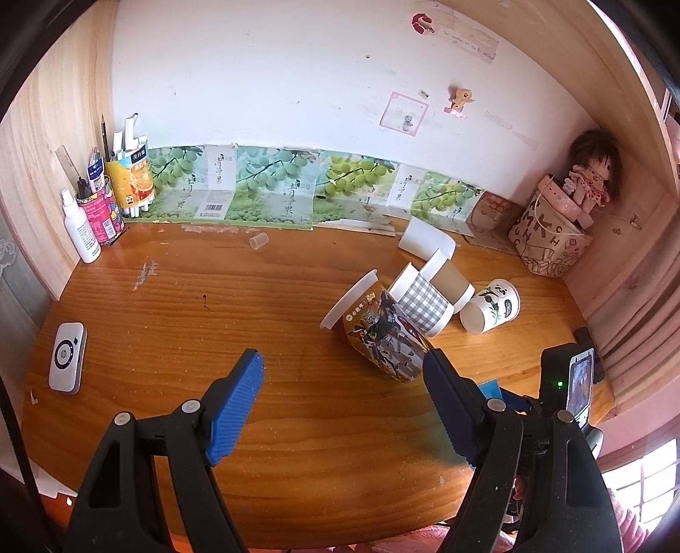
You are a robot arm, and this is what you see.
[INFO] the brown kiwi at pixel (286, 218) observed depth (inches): Brown kiwi not visible.
[INFO] white cup position in the image: (425, 243)
[INFO] measured depth of the point at (277, 370) (inches): 10.5
